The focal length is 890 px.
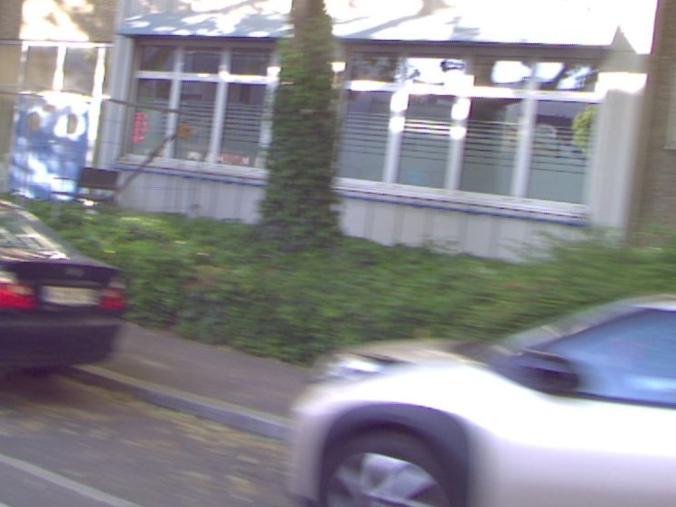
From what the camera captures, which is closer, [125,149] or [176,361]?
[176,361]

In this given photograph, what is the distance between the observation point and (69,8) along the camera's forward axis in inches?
675

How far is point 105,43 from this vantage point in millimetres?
16866

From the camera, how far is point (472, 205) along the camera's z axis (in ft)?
42.9

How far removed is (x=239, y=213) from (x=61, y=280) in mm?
8621

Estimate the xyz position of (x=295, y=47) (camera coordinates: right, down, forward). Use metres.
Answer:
(-0.51, -2.31, 10.32)

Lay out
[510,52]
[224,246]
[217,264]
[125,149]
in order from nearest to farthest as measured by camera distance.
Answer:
[217,264] → [224,246] → [510,52] → [125,149]

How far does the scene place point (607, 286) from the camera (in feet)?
25.2

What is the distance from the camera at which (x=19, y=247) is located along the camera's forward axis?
246 inches

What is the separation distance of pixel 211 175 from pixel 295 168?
16.5ft

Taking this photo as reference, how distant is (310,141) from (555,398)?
6588mm

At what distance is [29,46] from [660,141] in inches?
482

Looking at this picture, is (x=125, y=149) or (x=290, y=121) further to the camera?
(x=125, y=149)

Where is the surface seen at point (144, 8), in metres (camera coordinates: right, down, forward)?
(-3.50, -4.24, 15.65)

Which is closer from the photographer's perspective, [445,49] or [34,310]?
[34,310]

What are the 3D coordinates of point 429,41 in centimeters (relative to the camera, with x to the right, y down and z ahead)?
(130, -293, 1289)

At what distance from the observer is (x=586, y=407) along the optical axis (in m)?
3.90

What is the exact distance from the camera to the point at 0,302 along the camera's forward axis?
5.77m

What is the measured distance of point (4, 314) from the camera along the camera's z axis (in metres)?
5.76

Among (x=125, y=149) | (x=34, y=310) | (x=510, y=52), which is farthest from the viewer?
(x=125, y=149)

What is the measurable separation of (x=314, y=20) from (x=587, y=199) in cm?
470

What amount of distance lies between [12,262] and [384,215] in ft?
27.4

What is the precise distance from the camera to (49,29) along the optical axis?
1737cm
